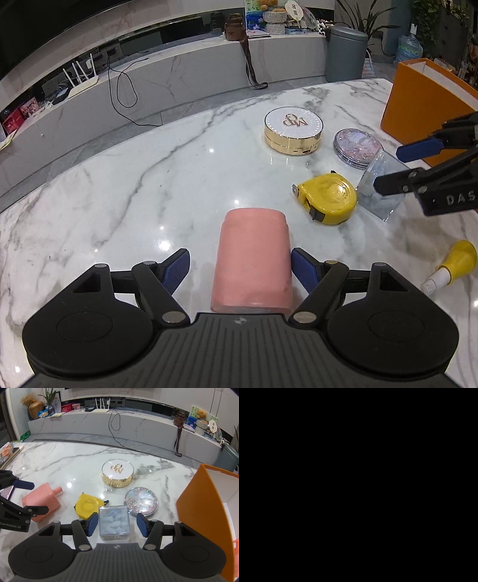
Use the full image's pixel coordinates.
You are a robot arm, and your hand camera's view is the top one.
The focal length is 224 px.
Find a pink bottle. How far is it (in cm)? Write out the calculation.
Location: (253, 259)
Opposite edges: (217, 259), (291, 262)
Size in the image = √((291 - 217)² + (262 - 259)²) = 74 px
True size ≈ 4.9 cm
Distance from the camera = focal length · true size / size in the image = 224 · 4.9 / 74 = 14.8 cm
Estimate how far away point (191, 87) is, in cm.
111.3
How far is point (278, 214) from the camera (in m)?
0.159
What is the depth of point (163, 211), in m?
0.230
